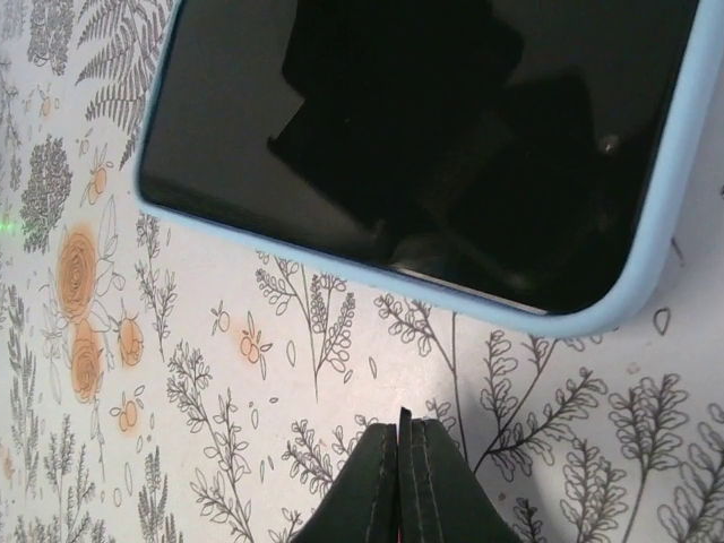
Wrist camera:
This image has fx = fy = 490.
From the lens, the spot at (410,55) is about 0.099 metres away.
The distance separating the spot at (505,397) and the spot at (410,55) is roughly 0.071 metres.
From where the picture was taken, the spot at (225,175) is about 0.134 metres away.
